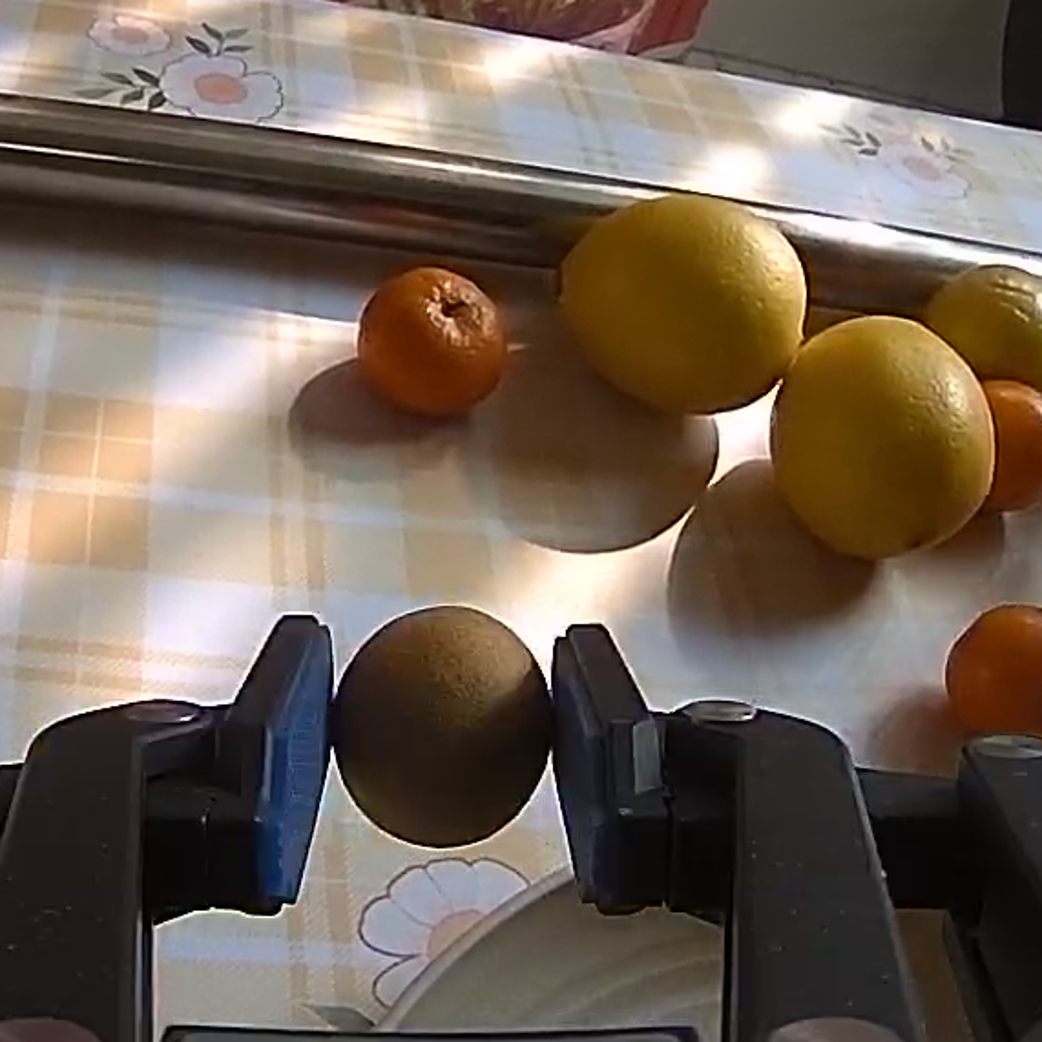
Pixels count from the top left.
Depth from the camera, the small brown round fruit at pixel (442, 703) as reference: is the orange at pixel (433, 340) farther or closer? farther
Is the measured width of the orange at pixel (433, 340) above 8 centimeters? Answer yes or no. no
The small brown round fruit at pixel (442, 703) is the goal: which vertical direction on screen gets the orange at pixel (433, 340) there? down
